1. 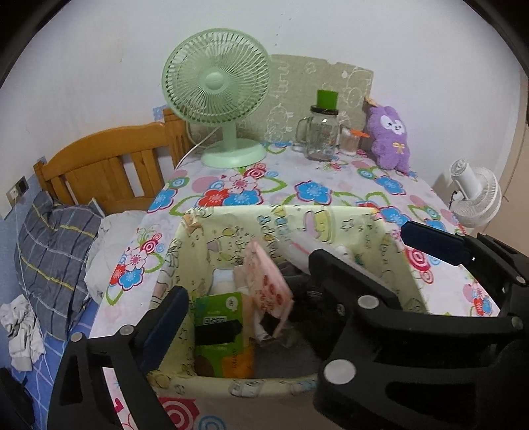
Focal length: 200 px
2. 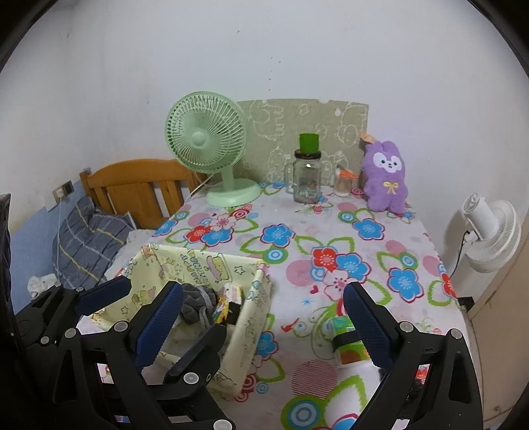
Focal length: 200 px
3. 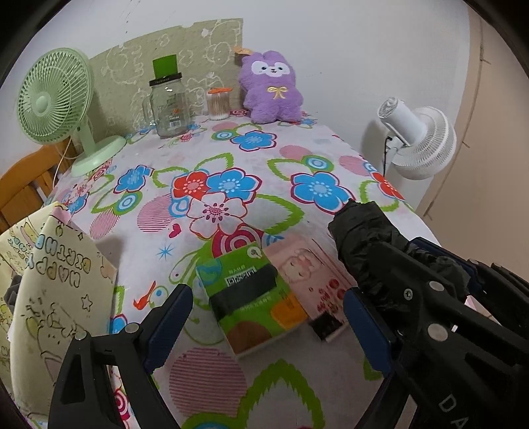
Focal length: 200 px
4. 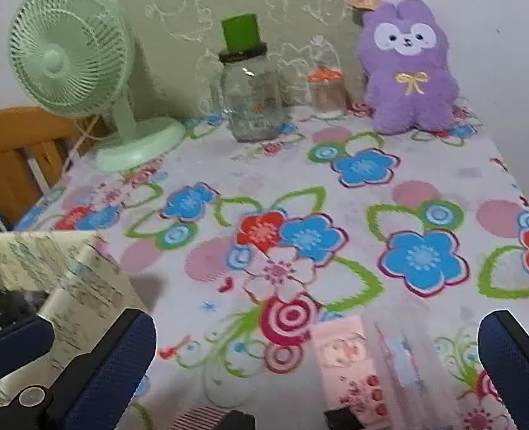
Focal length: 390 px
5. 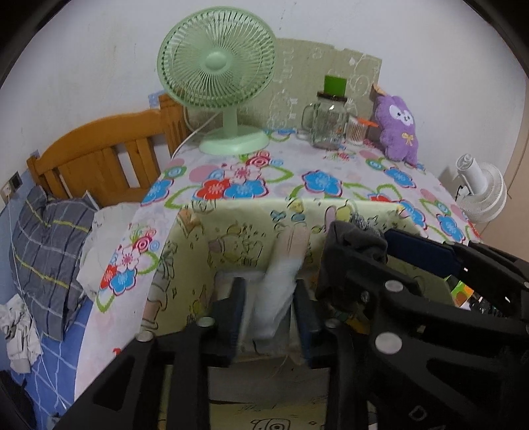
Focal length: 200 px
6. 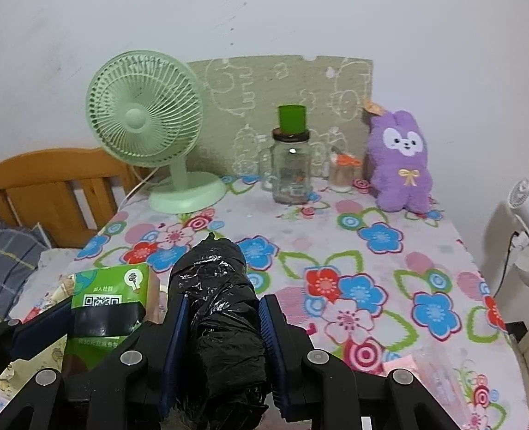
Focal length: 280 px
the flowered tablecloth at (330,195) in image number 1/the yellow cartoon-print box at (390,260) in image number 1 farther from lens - The flowered tablecloth
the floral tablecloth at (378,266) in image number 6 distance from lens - 0.400 m
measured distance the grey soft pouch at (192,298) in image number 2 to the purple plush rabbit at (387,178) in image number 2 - 0.531 m
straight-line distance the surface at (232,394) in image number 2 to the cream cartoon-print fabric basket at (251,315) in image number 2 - 0.109 m
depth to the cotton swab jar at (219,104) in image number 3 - 0.405 m
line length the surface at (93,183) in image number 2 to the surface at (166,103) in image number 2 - 0.750 m
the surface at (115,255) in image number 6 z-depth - 0.439 m
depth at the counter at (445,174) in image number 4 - 0.417 m
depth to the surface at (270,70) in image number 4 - 0.538 m
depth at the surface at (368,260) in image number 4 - 0.336 m
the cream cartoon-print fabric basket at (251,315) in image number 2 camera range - 0.194 m
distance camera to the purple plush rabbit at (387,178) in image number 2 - 0.466 m
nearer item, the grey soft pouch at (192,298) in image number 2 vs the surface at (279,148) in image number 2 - The grey soft pouch at (192,298) in image number 2
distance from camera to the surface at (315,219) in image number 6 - 0.515 m
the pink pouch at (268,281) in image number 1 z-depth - 0.152 m
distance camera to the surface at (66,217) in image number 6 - 0.793 m
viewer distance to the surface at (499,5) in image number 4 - 0.490 m
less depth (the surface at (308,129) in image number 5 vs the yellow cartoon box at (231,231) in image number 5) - The yellow cartoon box at (231,231) in image number 5
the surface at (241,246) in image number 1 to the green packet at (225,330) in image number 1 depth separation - 0.069 m
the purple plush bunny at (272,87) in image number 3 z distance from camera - 0.362 m
